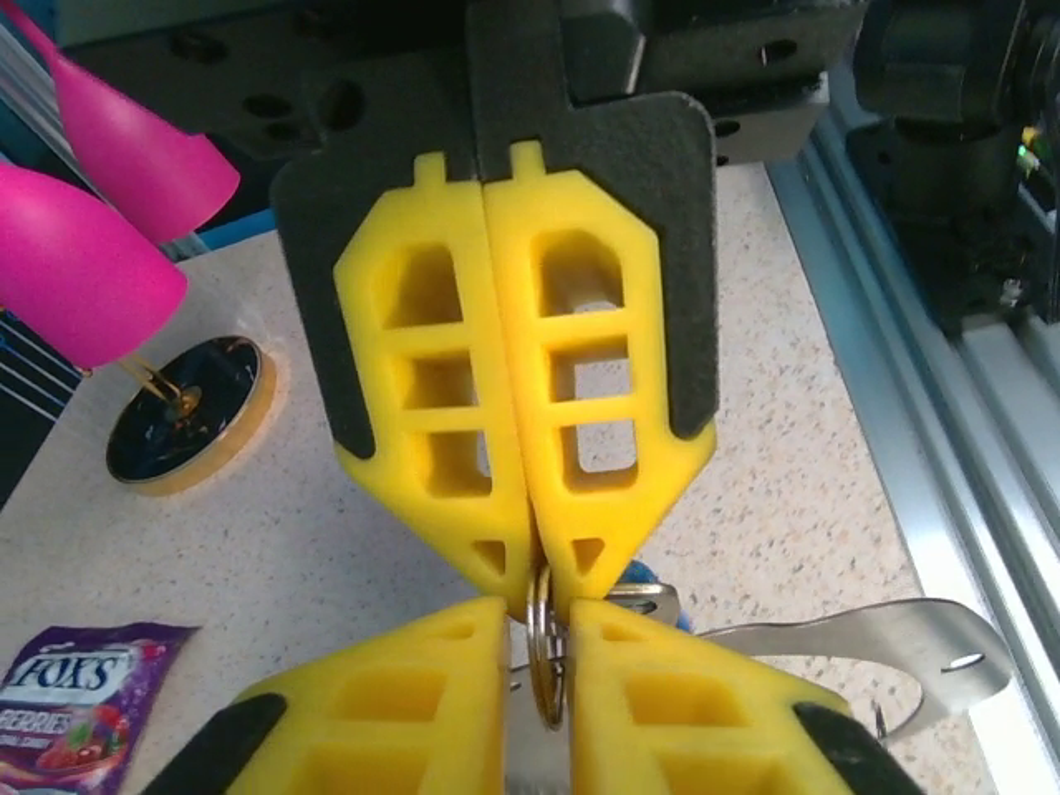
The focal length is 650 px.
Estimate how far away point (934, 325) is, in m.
0.355
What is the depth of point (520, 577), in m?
0.090
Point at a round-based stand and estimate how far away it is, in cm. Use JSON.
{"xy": [168, 446], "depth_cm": 51.2}
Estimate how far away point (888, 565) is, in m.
0.288
